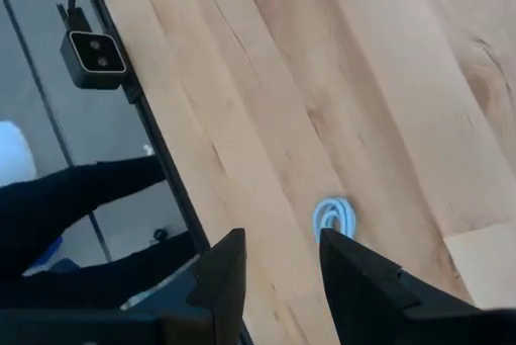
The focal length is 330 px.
**Question:** How far to go forward till I'm level with the pale blue coil? Measure in meters. Round it. Tell me briefly.
**Answer:** Approximately 0.12 m.

**Question:** How far do I need to slide sideways to line up with the pale blue coil? Measure in meters. Round it. Tell me briefly.
**Answer:** 0.05 m to the right or so.

